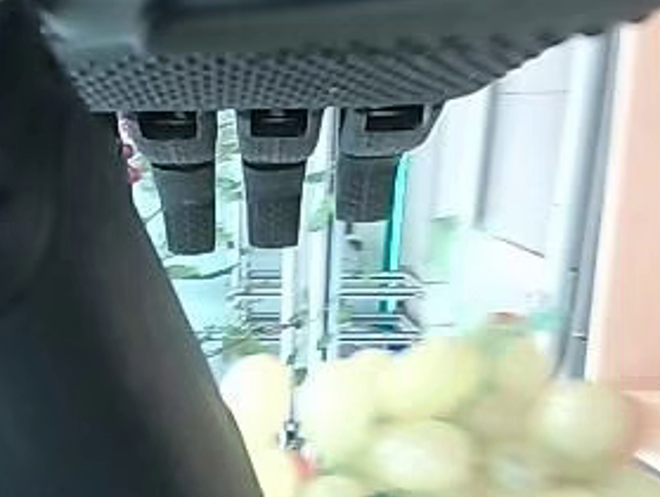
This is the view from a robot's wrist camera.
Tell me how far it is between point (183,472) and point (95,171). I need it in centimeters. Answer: 3.1
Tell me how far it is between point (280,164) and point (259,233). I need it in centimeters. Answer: 2.1
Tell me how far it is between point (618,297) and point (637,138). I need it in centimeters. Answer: 10.5
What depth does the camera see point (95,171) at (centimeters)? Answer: 6.1
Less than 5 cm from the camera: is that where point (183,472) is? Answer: No.
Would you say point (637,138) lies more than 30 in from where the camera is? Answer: No.
